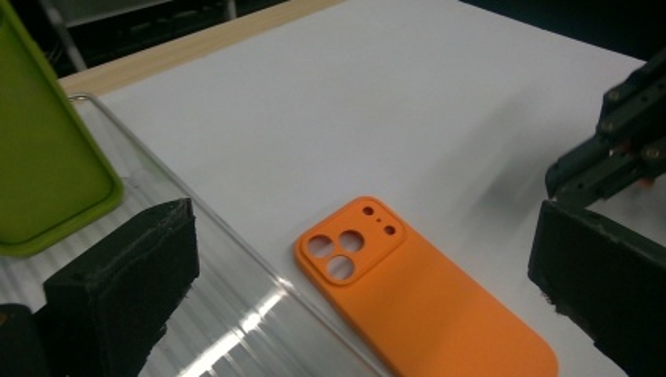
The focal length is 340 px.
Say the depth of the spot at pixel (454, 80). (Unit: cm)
38.2
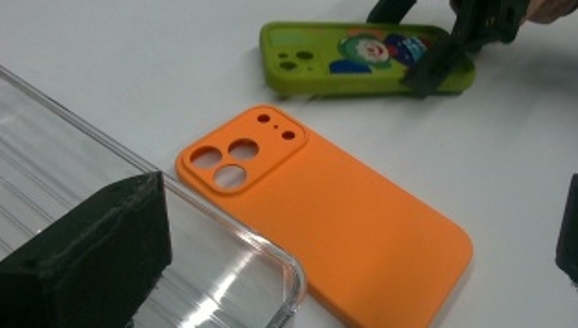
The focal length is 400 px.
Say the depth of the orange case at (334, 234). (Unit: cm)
19.2
